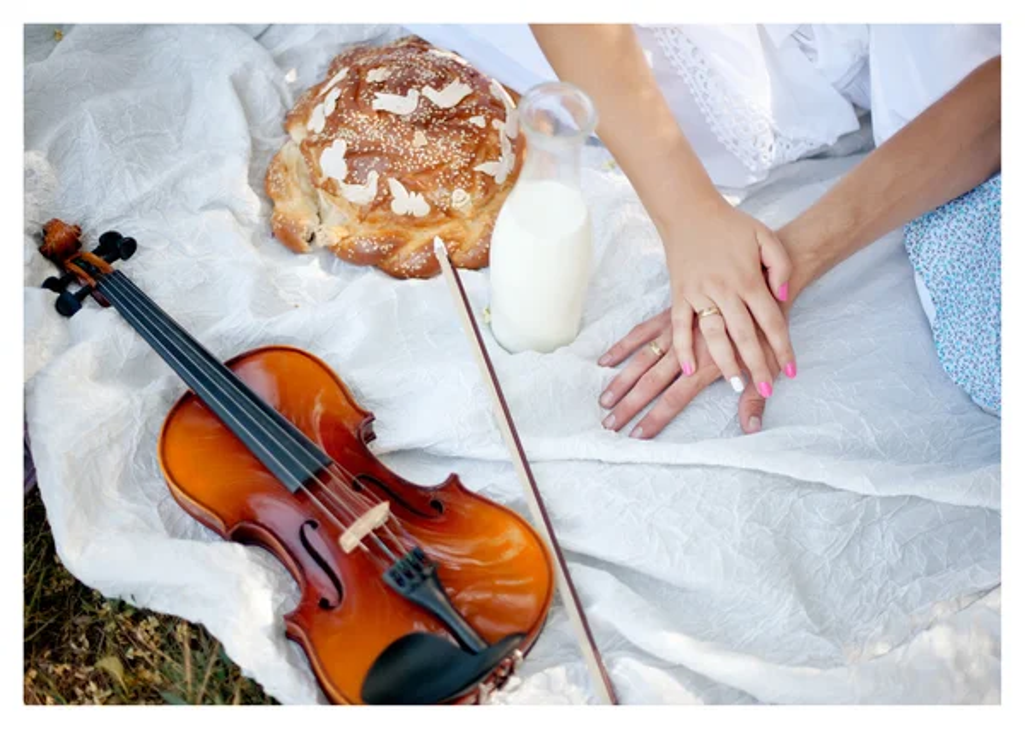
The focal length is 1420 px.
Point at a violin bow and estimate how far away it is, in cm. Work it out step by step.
Location: (527, 480)
Endpoints: (438, 238), (609, 702)
Size in pixels = sqrt((609 - 438)^2 + (702 - 238)^2) = 495 px
Actual size ≈ 40.1 cm
Depth = focal length * actual size / size in pixels = 1420 * 40.1 / 495 = 115.0 cm
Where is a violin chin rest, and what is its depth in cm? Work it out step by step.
Location: (431, 670)
Endpoints: (363, 685), (521, 641)
Size in pixels = sqrt((521 - 363)^2 + (685 - 641)^2) = 164 px
Actual size ≈ 12.7 cm
Depth = focal length * actual size / size in pixels = 1420 * 12.7 / 164 = 110.0 cm
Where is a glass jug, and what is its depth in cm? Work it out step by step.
Location: (545, 226)
Endpoints: (528, 349), (559, 82)
Size in pixels = sqrt((559 - 528)^2 + (349 - 82)^2) = 269 px
Actual size ≈ 23.2 cm
Depth = focal length * actual size / size in pixels = 1420 * 23.2 / 269 = 122.5 cm
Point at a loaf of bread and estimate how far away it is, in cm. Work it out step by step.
Location: (395, 161)
Endpoints: (272, 219), (515, 110)
Size in pixels = sqrt((515 - 272)^2 + (219 - 110)^2) = 266 px
Actual size ≈ 26.4 cm
Depth = focal length * actual size / size in pixels = 1420 * 26.4 / 266 = 140.9 cm
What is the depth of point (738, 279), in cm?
130.5
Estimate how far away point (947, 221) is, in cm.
139.2
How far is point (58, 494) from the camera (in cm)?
121.0
